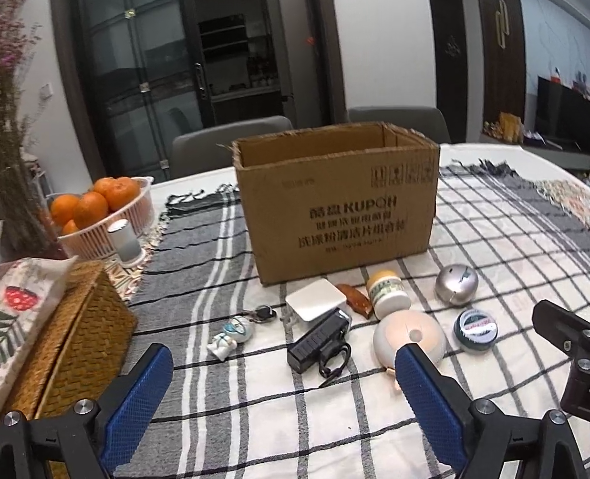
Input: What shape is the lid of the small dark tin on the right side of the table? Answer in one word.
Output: Round
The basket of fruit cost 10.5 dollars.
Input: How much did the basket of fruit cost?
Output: 10.5 dollars
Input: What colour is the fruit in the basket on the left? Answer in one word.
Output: Orange
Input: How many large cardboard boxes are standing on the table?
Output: There is one large cardboard box on the table.
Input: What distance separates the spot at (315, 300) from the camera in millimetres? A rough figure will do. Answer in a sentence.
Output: The camera is 298 millimeters from the spot at (315, 300).
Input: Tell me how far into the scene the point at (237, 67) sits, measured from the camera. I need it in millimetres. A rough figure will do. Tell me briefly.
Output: 3162 millimeters, roughly.
